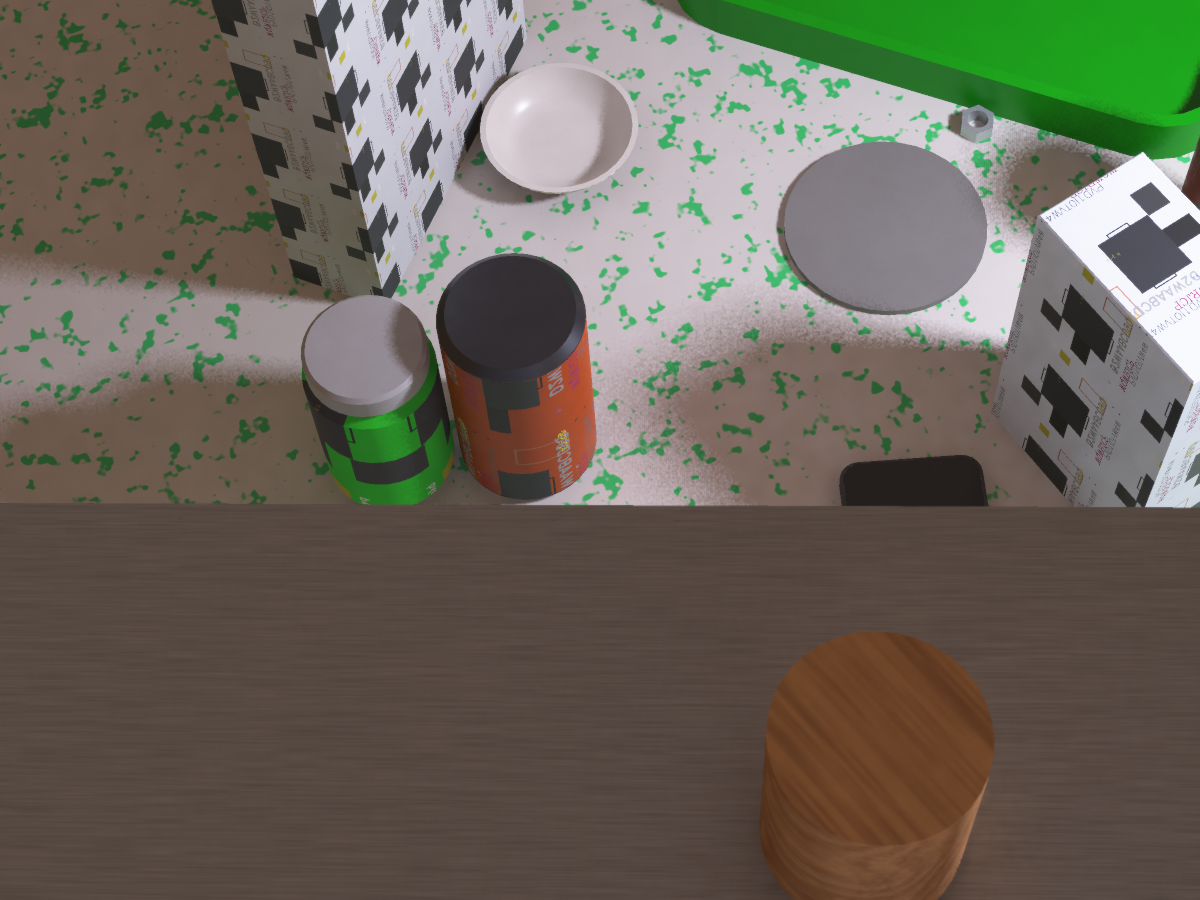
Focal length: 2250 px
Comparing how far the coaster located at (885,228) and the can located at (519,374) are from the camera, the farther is the coaster.
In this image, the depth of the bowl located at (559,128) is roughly 117.0 cm.
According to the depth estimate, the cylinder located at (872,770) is 43.5 cm from the camera.
